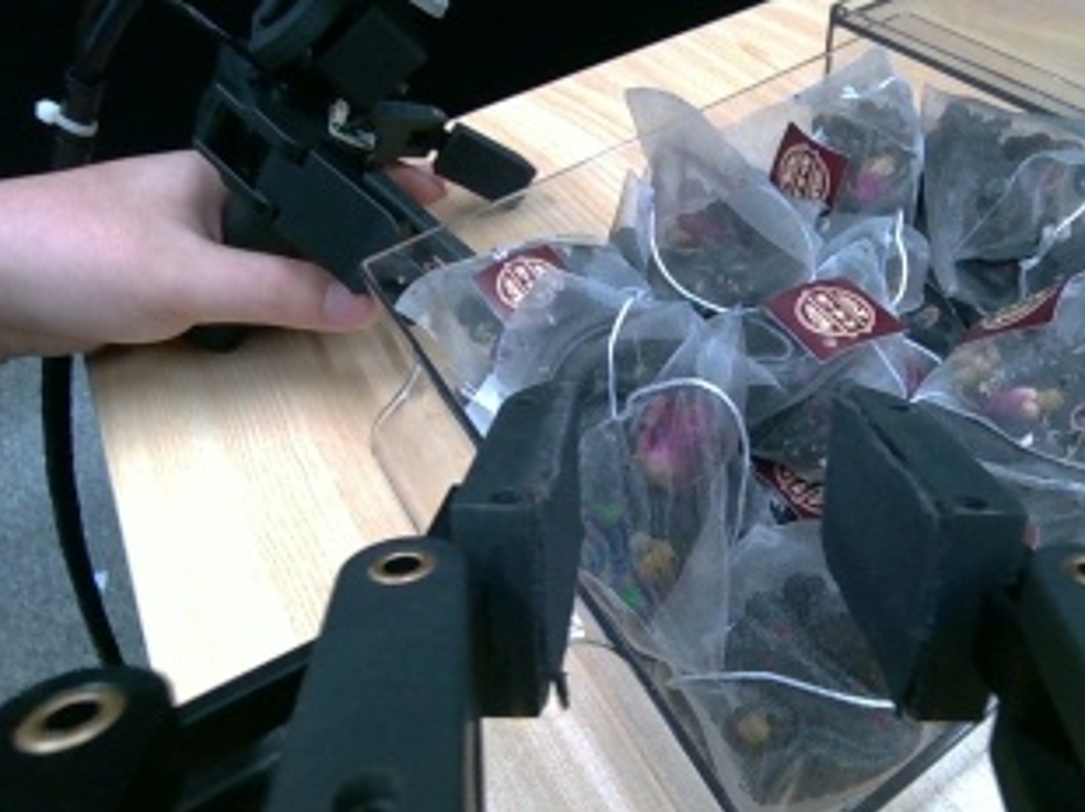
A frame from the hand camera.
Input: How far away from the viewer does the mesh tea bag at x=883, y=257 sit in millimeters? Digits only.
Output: 162
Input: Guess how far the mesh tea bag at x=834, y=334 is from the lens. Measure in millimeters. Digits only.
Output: 140
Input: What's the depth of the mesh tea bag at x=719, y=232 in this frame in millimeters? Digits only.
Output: 161
